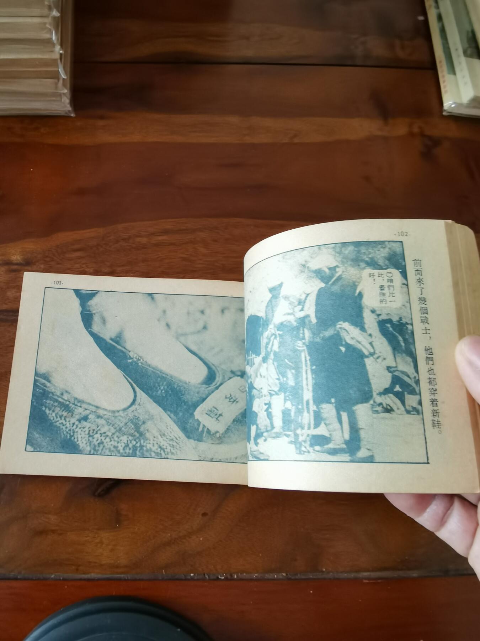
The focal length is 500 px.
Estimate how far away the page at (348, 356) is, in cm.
19.9
